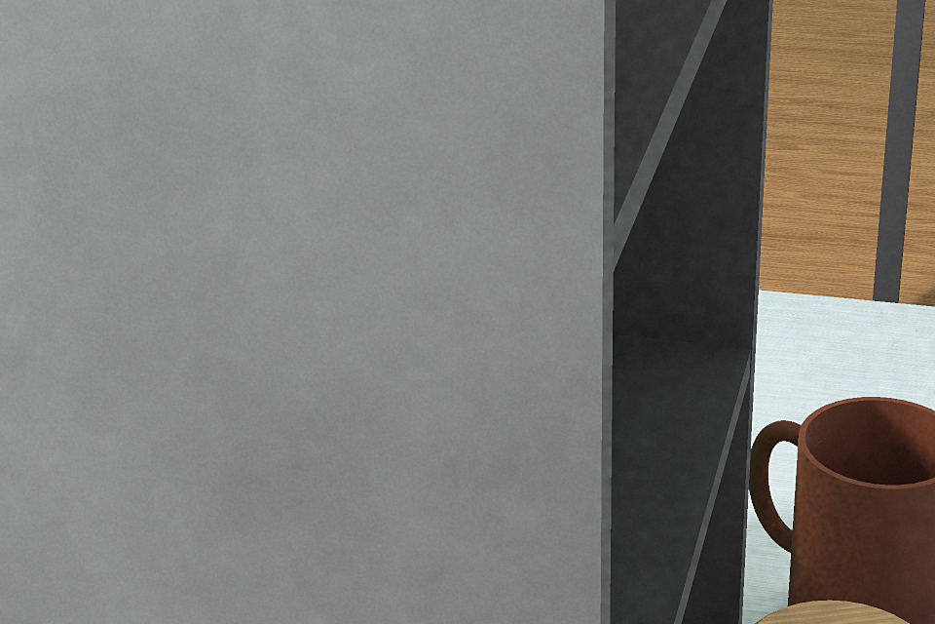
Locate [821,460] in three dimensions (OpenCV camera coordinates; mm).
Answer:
(167, 70, 962)

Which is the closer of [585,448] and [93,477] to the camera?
[585,448]

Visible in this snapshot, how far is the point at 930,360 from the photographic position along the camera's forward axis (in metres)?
1.183

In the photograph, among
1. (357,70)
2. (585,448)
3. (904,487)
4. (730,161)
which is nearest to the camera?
(357,70)

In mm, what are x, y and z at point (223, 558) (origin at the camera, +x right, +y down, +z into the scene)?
(-63, 63, 526)

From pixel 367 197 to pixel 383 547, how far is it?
0.322ft

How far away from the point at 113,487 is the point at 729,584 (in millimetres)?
393

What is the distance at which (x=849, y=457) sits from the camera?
97.0 cm

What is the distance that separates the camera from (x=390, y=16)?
1.433 feet

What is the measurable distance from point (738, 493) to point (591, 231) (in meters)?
0.400

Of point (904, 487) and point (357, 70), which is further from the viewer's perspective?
point (904, 487)

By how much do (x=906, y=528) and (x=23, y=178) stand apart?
0.532 m

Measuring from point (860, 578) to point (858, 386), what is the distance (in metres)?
0.257

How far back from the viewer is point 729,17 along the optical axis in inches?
28.75

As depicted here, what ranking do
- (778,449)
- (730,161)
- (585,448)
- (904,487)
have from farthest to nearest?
(778,449)
(904,487)
(730,161)
(585,448)

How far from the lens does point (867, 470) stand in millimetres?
974

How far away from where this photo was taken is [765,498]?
3.260ft

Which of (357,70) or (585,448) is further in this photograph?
(585,448)

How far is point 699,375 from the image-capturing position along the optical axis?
0.780 metres

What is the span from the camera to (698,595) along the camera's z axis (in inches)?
33.92

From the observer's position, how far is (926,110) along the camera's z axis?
369.5cm

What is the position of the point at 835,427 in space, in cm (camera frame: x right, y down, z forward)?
(17.3, 5.4, 95.7)

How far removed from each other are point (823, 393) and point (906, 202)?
1738 millimetres
